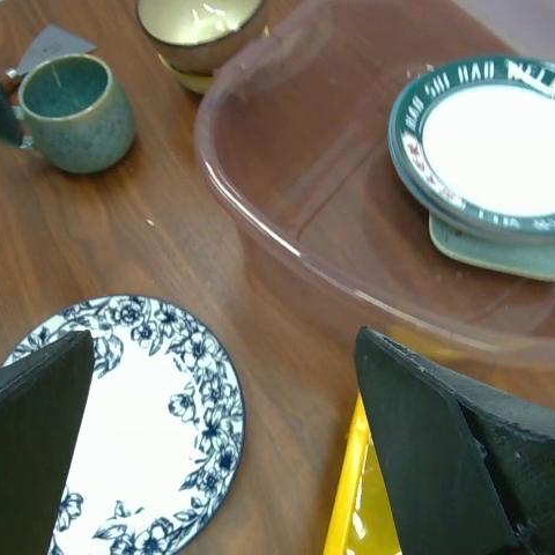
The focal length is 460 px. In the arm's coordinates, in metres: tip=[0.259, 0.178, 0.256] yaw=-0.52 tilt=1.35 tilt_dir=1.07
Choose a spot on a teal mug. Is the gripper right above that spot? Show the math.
Teal mug: pixel (90, 143)
Where the gripper would land: (245, 440)
Offset right in the picture: about -0.144 m
Offset up in the picture: about 0.270 m
Picture right, in the arm's axes = (cos(yaw), sin(yaw)) = (cos(-0.52), sin(-0.52)) = (0.868, -0.497)
Picture up, in the arm's axes = (-sin(yaw), cos(yaw)) = (0.497, 0.868)
Move = offset right * picture right + offset up * picture up = -0.144 * (0.868, -0.497) + 0.270 * (0.497, 0.868) = (0.009, 0.306) m
Goal = tip + move = (0.259, 0.178) + (0.009, 0.306) = (0.268, 0.484) m
Distance to move = sqrt(0.009^2 + 0.306^2) = 0.306 m
Lined up (within 0.02 m)? 0.306 >= 0.02, so no
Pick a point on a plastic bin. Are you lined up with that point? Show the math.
Plastic bin: pixel (290, 130)
Where the gripper would land: (245, 440)
Offset right in the picture: about 0.055 m
Offset up in the picture: about 0.329 m
Picture right, in the arm's axes = (cos(yaw), sin(yaw)) = (cos(-0.52), sin(-0.52)) = (0.868, -0.497)
Picture up, in the arm's axes = (-sin(yaw), cos(yaw)) = (0.497, 0.868)
Move = offset right * picture right + offset up * picture up = 0.055 * (0.868, -0.497) + 0.329 * (0.497, 0.868) = (0.211, 0.258) m
Goal = tip + move = (0.259, 0.178) + (0.211, 0.258) = (0.470, 0.436) m
Distance to move = sqrt(0.211^2 + 0.258^2) = 0.333 m
Lined up (within 0.02 m)? 0.333 >= 0.02, so no
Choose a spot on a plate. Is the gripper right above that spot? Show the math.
Plate: pixel (490, 127)
Where the gripper would land: (245, 440)
Offset right in the picture: about 0.225 m
Offset up in the picture: about 0.257 m
Picture right, in the arm's axes = (cos(yaw), sin(yaw)) = (cos(-0.52), sin(-0.52)) = (0.868, -0.497)
Picture up, in the arm's axes = (-sin(yaw), cos(yaw)) = (0.497, 0.868)
Move = offset right * picture right + offset up * picture up = 0.225 * (0.868, -0.497) + 0.257 * (0.497, 0.868) = (0.323, 0.111) m
Goal = tip + move = (0.259, 0.178) + (0.323, 0.111) = (0.582, 0.289) m
Distance to move = sqrt(0.323^2 + 0.111^2) = 0.342 m
Lined up (within 0.02 m)? 0.342 >= 0.02, so no
